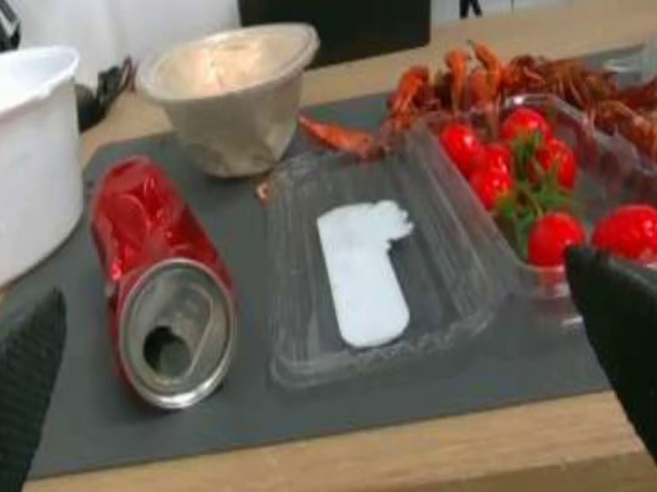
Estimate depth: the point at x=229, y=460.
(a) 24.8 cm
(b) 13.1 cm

(a)

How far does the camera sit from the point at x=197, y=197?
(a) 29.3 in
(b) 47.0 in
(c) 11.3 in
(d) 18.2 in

(d)

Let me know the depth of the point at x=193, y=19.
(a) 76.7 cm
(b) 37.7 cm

(a)

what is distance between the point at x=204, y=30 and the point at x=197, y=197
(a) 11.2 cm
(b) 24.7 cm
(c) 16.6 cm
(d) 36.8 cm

(d)

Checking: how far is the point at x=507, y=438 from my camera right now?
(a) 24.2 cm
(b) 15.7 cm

(a)

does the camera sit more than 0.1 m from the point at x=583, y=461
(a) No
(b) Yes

(b)

